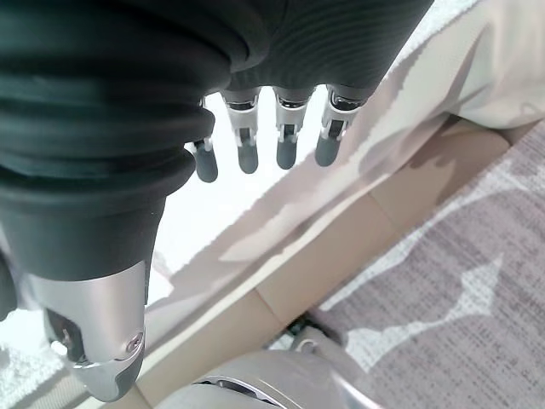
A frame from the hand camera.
Query: Let me know the depth of the spot at 456,204. [meters] No need to be exact.
Result: 0.63
Query: Which is closest to the camera between the spot at 384,273 and the spot at 272,24?
Result: spot at 272,24
Query: Which of these is closer to the viewer: the spot at 192,242 or the spot at 358,273?
Result: spot at 192,242
